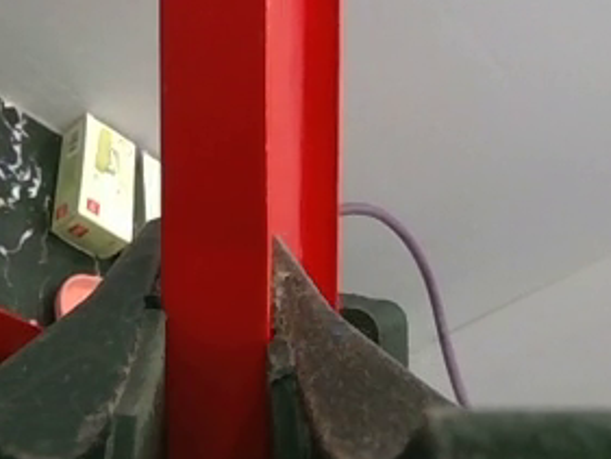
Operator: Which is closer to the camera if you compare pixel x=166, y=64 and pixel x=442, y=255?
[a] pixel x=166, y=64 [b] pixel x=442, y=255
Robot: [a] pixel x=166, y=64
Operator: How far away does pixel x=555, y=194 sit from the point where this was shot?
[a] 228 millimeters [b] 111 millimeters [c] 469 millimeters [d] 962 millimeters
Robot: [d] 962 millimeters
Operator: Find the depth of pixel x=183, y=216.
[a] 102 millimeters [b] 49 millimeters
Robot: [a] 102 millimeters
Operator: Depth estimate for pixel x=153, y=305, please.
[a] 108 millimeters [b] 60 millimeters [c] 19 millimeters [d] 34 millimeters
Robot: [a] 108 millimeters
